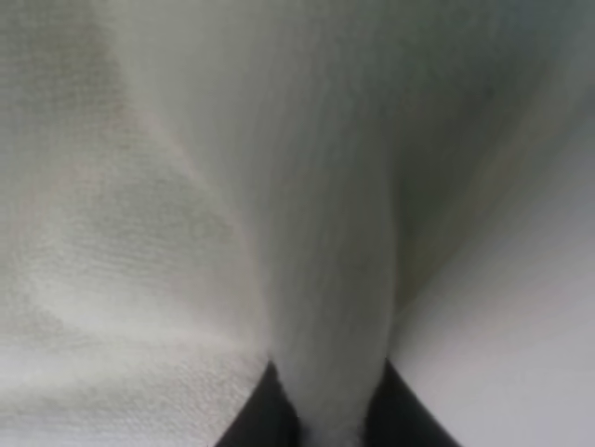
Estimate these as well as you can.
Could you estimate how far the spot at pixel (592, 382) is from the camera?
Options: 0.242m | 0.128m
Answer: 0.128m
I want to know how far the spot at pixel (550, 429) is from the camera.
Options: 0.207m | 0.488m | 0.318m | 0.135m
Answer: 0.135m
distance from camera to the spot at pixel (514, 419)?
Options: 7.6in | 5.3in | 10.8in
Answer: 5.3in
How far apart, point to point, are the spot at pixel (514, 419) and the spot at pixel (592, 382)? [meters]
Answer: 0.019m
